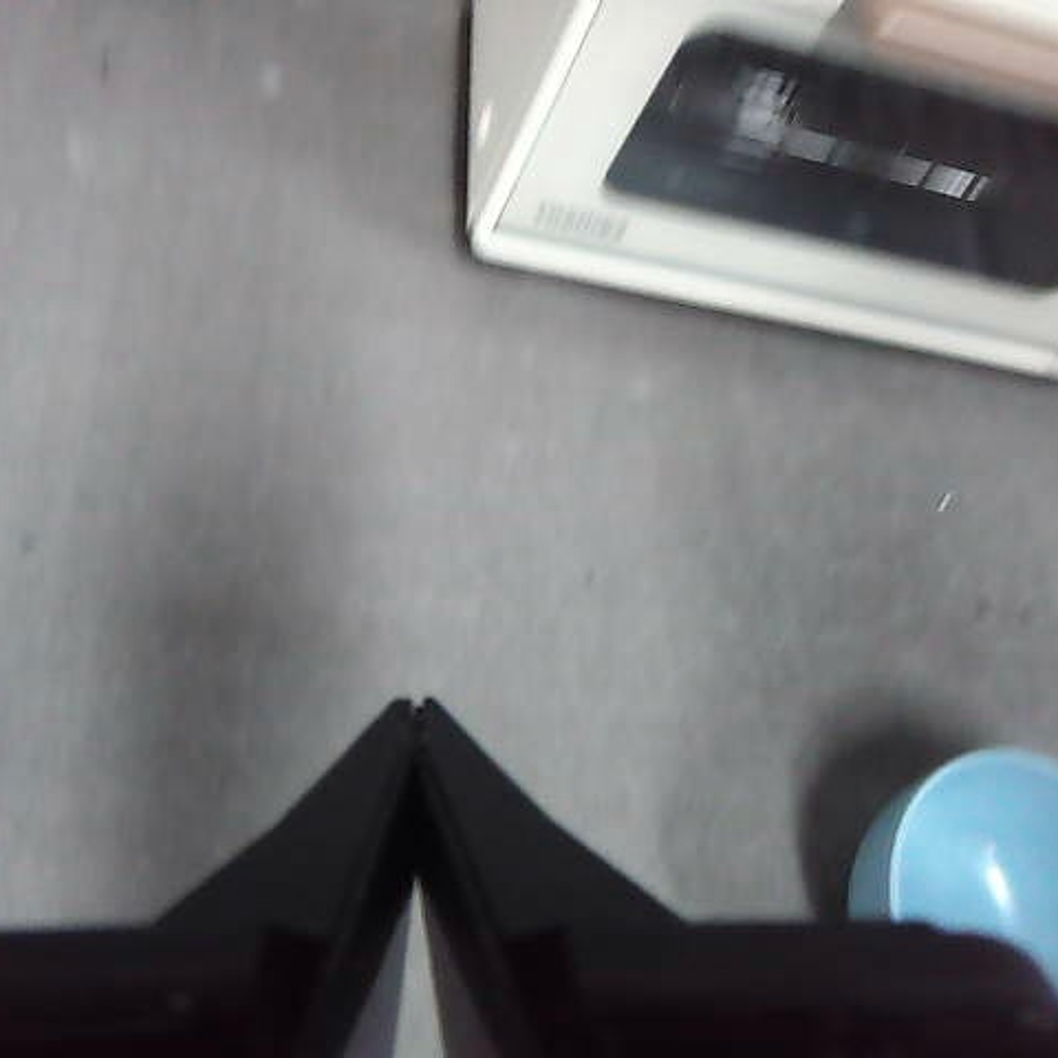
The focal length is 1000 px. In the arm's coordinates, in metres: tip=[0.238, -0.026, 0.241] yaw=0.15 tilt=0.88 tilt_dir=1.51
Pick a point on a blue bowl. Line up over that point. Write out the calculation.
Blue bowl: pixel (992, 847)
Spot straight below the gripper: (238, 958)
Error right in the image ≈ 0.286 m
Error up in the image ≈ 0.044 m
Image right, in the arm's axes = (cos(yaw), sin(yaw)) = (cos(0.15), sin(0.15)) = (0.989, 0.149)
Image up, in the arm's axes = (-sin(yaw), cos(yaw)) = (-0.149, 0.989)
Move = error right * image right + error up * image up = 0.286 * (0.989, 0.149) + 0.044 * (-0.149, 0.989) = (0.276, 0.086) m
New position = tip + move = (0.238, -0.026) + (0.276, 0.086) = (0.514, 0.060) m
Distance to move = sqrt(0.276^2 + 0.086^2) = 0.289 m
Lined up before moving (within 0.02 m)? 0.289 >= 0.02, so no
